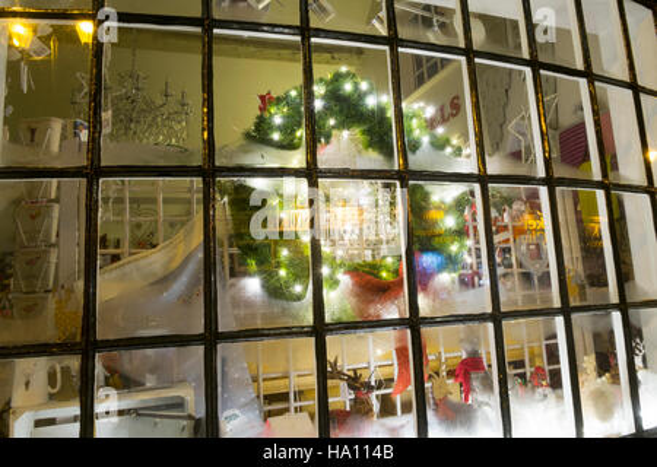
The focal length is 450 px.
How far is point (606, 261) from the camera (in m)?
1.207
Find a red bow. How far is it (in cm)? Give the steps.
Pixel: (466, 374)
Endpoints: (463, 400), (475, 356)
Size in the image = √((475 − 463)² + (400 − 356)²) = 46 px
Physical size ≈ 11.5 cm
Distance from the camera = focal length × physical size / size in the image = 450 × 11.5 / 46 = 112.5 cm
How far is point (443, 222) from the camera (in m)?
1.253
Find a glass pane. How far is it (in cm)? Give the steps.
Pixel: (149, 259)
Endpoints: (148, 334), (152, 180)
Size in the image = √((152 − 148)² + (334 − 180)²) = 154 px
Physical size ≈ 33.0 cm
Distance from the camera = focal length × physical size / size in the image = 450 × 33.0 / 154 = 96.4 cm
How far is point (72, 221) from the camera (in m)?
0.930
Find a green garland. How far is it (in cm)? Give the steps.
Pixel: (343, 116)
Endpoints: (262, 113), (460, 148)
Size in the image = √((460 − 262)² + (148 − 113)²) = 201 px
Physical size ≈ 49.3 cm
Distance from the camera = focal length × physical size / size in the image = 450 × 49.3 / 201 = 110.4 cm
